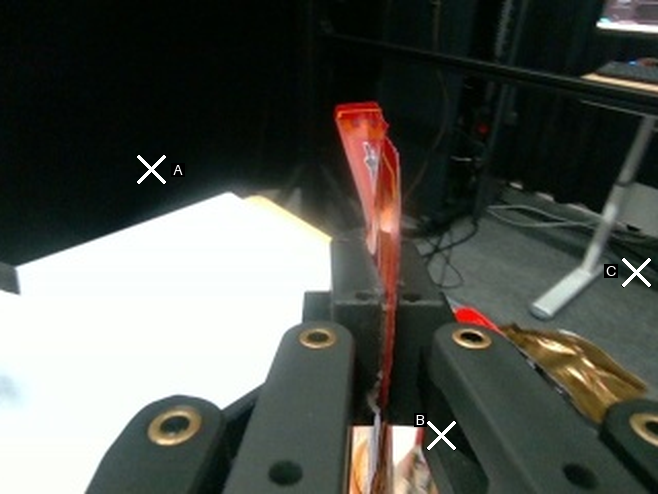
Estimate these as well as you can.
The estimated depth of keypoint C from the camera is 1.7 m.
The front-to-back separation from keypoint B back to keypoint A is 1.3 m.
